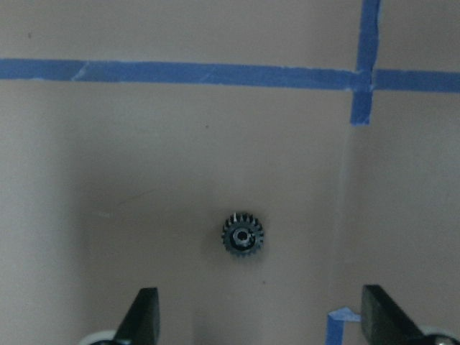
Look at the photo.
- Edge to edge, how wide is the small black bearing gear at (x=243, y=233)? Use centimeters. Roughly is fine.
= 2
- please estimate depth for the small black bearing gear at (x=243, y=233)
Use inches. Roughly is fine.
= 7
